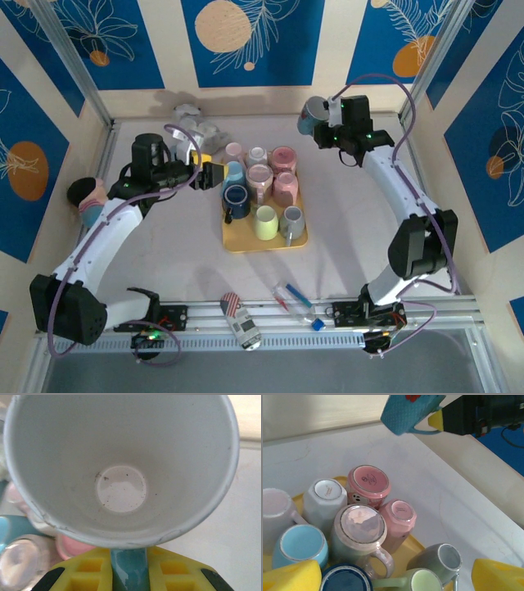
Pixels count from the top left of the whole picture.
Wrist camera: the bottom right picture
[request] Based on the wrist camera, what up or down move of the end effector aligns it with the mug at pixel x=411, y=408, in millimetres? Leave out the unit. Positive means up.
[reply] 76
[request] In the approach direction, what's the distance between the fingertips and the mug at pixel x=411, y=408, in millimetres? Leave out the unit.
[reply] 265
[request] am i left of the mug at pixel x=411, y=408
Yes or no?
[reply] Yes.
